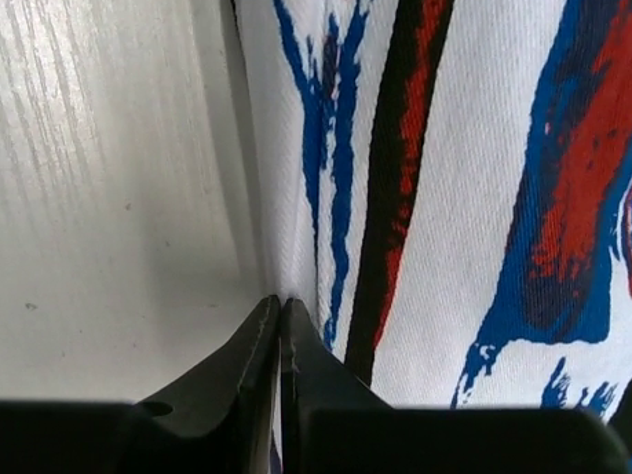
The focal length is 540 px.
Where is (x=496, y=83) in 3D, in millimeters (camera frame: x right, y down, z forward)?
(44, -38, 134)

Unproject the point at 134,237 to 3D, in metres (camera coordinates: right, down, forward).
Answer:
(-0.047, 0.000, 0.137)

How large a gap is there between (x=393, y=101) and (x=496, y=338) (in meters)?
0.088

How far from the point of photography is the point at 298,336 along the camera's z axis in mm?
113

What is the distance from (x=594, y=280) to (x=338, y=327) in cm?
8.2

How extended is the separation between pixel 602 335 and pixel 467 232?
0.070 m

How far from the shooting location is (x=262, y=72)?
0.122 m

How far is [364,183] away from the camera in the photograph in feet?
0.462

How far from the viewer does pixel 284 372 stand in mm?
97

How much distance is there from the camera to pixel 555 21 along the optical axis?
0.425 ft

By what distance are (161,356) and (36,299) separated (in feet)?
0.122

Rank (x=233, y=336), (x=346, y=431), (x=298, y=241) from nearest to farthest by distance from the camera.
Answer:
1. (x=346, y=431)
2. (x=233, y=336)
3. (x=298, y=241)

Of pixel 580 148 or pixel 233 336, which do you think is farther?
pixel 580 148

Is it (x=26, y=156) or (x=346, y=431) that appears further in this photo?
(x=26, y=156)

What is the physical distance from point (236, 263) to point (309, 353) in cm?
5.1

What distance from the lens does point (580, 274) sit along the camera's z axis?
16.8 cm

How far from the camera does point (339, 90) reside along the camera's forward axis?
128 mm

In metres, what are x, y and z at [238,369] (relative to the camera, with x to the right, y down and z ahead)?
(-0.014, 0.023, 0.094)

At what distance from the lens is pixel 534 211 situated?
0.154 metres

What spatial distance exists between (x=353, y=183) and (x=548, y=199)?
5.7cm

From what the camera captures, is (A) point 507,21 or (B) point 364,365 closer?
(A) point 507,21

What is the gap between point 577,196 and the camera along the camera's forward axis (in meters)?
0.154

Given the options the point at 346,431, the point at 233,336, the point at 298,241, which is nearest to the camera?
the point at 346,431
